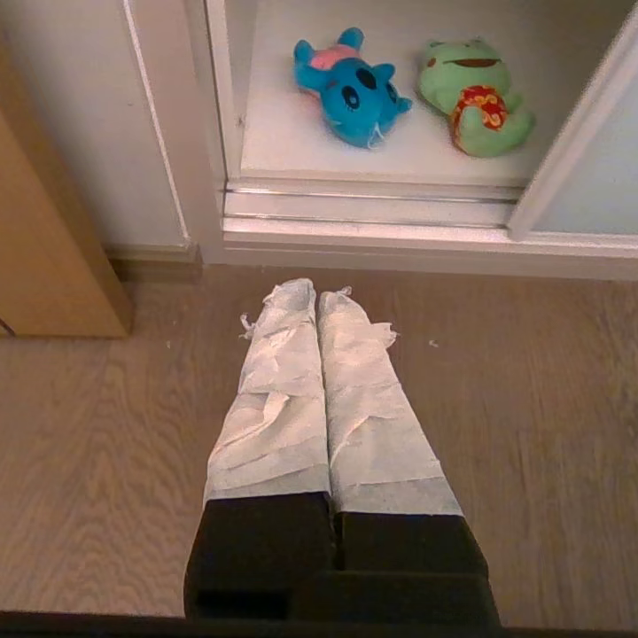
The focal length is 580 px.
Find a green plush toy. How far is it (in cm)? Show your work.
Location: (465, 78)
Opposite edges: (440, 42), (506, 150)
Apparent size = sqrt((506 - 440)^2 + (150 - 42)^2) = 127 px
True size ≈ 18.2 cm
Depth = focal length * true size / apparent size = 580 * 18.2 / 127 = 83.1 cm
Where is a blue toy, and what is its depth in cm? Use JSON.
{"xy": [363, 105], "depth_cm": 76.9}
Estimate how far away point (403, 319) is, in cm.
80.7
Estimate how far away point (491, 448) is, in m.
0.729
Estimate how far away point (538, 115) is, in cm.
85.2
